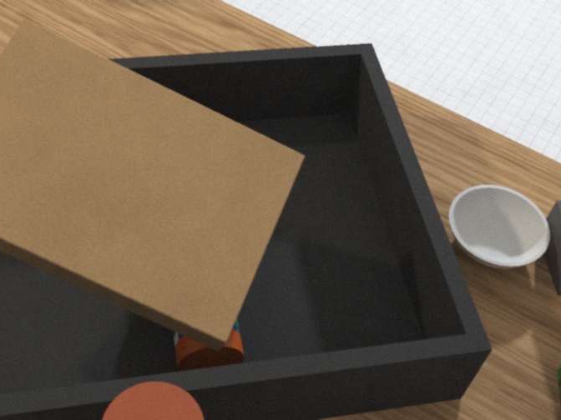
If I drew a straight line from the bowl located at (498, 227) to the box located at (110, 184), how long would it be? [mm] Return JSON.
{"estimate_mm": 333}
If I drew a straight line from the spot at pixel (446, 212) to the spot at pixel (335, 271), how long would it be? [mm] Return JSON.
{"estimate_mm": 120}
If I drew a straight line from the spot at pixel (194, 253) to the spot at pixel (440, 345), how long would it be? [mm] Return JSON.
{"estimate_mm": 170}
If I drew a straight line from the spot at pixel (6, 379) to the spot at pixel (38, 219), how long would it be? [mm] Return JSON.
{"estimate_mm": 128}
Checking: how far is the bowl located at (498, 227) from my camera right now? [mm] Return JSON.
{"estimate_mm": 674}
